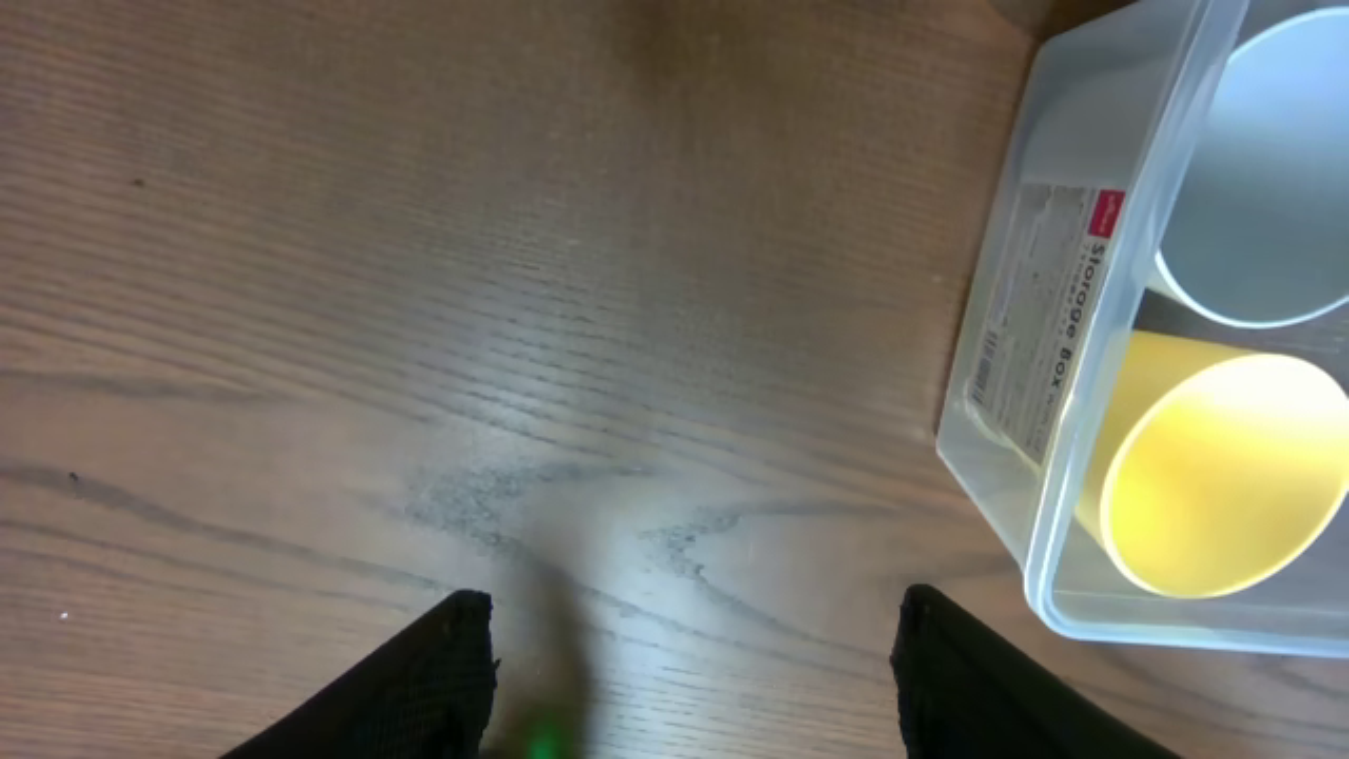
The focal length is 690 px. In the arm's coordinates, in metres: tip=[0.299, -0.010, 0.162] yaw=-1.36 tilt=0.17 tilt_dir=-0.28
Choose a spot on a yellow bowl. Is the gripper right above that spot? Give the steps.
Yellow bowl: pixel (1215, 492)
Going straight down, the gripper lands at: (640, 329)
Error right in the picture ≈ 0.183 m
Error up in the picture ≈ -0.038 m
Picture right, in the arm's axes = (cos(yaw), sin(yaw)) = (cos(-1.36), sin(-1.36)) = (0.209, -0.978)
Picture up, in the arm's axes = (-sin(yaw), cos(yaw)) = (0.978, 0.209)
Move = error right * picture right + error up * picture up = 0.183 * (0.209, -0.978) + (-0.038) * (0.978, 0.209) = (0.001, -0.187) m
Goal = tip + move = (0.299, -0.010) + (0.001, -0.187) = (0.300, -0.197) m
Distance to move = sqrt(0.001^2 + (-0.187)^2) = 0.187 m
Lined up (within 0.02 m)? 0.187 >= 0.02, so no
